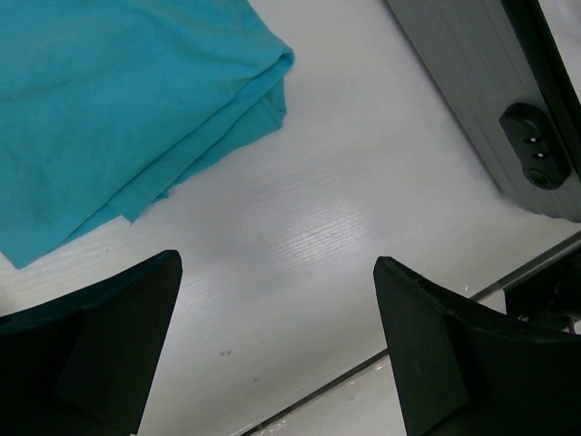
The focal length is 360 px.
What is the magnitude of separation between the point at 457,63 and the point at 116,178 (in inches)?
10.55

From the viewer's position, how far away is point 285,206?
0.962ft

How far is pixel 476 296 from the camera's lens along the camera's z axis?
40.4 cm

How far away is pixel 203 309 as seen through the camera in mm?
281

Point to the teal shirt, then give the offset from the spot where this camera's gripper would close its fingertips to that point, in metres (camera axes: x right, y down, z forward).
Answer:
[119,101], offset (-0.100, -0.091, 0.069)

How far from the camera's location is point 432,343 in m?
0.089

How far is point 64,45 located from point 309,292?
0.812ft

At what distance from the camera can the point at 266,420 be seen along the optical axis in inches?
12.72

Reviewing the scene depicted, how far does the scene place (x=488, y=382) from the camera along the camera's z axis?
0.208 feet

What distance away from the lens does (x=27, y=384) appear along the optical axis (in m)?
0.065

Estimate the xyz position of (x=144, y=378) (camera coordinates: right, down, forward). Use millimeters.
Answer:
(-48, 51, 116)

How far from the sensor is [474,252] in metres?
0.392

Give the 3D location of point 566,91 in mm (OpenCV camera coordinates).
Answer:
(184, -86, 234)

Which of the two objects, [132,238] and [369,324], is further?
[369,324]

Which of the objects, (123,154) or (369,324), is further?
(369,324)

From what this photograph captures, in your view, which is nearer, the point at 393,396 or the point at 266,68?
the point at 266,68

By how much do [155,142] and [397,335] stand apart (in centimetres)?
18.9

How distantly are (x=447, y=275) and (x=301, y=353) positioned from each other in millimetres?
179
